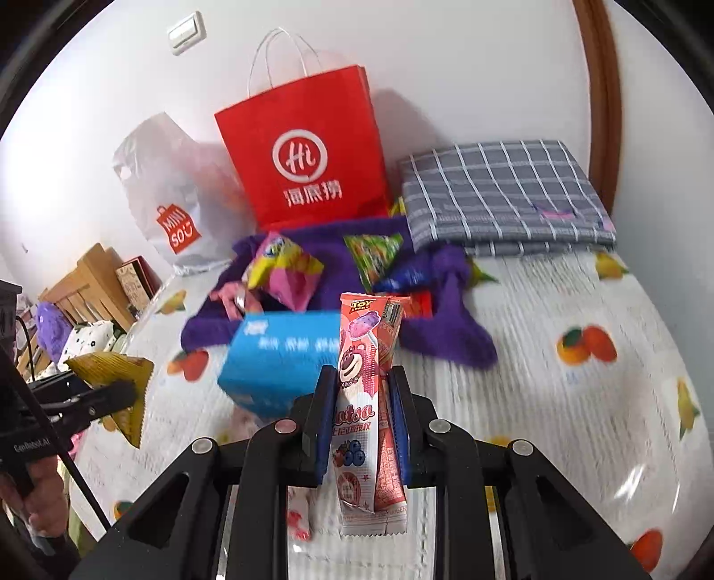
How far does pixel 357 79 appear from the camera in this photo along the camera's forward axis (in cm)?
27.1

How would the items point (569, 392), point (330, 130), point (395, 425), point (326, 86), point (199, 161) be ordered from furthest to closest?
point (199, 161) > point (330, 130) > point (326, 86) > point (569, 392) > point (395, 425)

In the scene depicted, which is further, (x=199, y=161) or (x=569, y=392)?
(x=199, y=161)

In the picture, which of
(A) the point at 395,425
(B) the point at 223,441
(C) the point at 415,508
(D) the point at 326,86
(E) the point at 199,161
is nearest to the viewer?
(A) the point at 395,425

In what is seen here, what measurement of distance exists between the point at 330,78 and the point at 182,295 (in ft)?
1.472

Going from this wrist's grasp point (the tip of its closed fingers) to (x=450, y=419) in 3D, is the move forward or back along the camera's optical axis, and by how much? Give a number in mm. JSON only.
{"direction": "forward", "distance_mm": 81}

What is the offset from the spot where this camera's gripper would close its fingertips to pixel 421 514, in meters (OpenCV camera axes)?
(0.042, 0.120, 0.027)

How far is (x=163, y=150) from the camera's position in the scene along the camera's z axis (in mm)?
306

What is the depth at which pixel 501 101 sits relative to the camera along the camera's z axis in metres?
0.354

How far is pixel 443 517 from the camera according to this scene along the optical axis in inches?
1.77

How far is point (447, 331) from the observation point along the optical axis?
242 mm

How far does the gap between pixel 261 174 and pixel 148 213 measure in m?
0.252

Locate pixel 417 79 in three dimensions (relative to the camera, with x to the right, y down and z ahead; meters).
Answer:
(0.095, -0.391, 0.355)

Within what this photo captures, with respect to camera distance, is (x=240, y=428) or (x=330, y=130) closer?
(x=240, y=428)

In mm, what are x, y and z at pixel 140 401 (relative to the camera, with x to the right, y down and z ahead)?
(-152, 67, 133)

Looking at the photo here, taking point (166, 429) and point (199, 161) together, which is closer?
point (166, 429)

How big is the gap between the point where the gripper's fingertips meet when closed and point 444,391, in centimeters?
13.1

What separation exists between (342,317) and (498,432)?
0.554 feet

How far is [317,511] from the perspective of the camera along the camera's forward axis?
6.70 inches

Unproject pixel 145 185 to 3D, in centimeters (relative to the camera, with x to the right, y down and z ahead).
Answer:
(-36.9, -20.1, 32.5)

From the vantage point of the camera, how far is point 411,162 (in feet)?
1.421

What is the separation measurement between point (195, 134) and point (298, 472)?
64.9 centimetres

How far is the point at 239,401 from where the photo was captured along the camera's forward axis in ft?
0.758

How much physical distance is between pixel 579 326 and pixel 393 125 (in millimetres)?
436

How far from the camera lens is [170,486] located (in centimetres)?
4.6

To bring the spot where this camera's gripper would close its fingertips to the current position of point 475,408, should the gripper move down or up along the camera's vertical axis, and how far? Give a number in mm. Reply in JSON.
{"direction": "down", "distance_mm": 54}

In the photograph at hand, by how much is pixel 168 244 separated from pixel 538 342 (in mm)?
622
